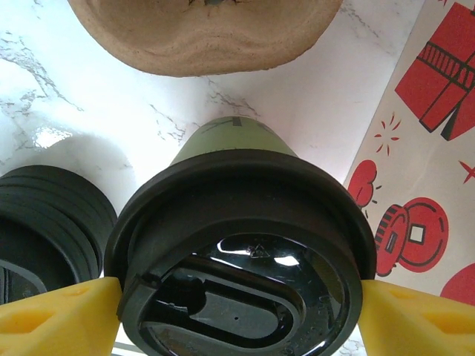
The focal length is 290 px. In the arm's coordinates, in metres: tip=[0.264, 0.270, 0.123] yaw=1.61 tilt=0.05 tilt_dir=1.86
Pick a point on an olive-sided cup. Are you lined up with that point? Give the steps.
Olive-sided cup: pixel (229, 142)
Where the gripper would land: (239, 293)
Gap right in the picture ≈ -0.002 m
Gap up in the picture ≈ 0.040 m
Picture right, in the arm's axes = (cos(yaw), sin(yaw)) = (cos(1.61), sin(1.61)) = (-0.039, 0.999)
Picture up, in the arm's axes = (-sin(yaw), cos(yaw)) = (-0.999, -0.039)
Move = gap right * picture right + gap up * picture up = -0.002 * (-0.039, 0.999) + 0.040 * (-0.999, -0.039) = (-0.040, -0.004) m
New position = tip + move = (0.264, 0.270) + (-0.040, -0.004) = (0.224, 0.266) m
Distance to move = sqrt((-0.040)^2 + (-0.004)^2) = 0.040 m
Lined up (within 0.02 m)? 0.040 >= 0.02, so no
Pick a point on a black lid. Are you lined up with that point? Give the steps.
Black lid: pixel (246, 244)
Where the gripper would land: (239, 293)
Gap right in the picture ≈ 0.001 m
Gap up in the picture ≈ 0.025 m
Picture right, in the arm's axes = (cos(yaw), sin(yaw)) = (cos(1.61), sin(1.61)) = (-0.039, 0.999)
Picture up, in the arm's axes = (-sin(yaw), cos(yaw)) = (-0.999, -0.039)
Move = gap right * picture right + gap up * picture up = 0.001 * (-0.039, 0.999) + 0.025 * (-0.999, -0.039) = (-0.025, 0.000) m
New position = tip + move = (0.264, 0.270) + (-0.025, 0.000) = (0.239, 0.270) m
Distance to move = sqrt((-0.025)^2 + 0.000^2) = 0.025 m
Lined up (within 0.02 m)? 0.025 >= 0.02, so no
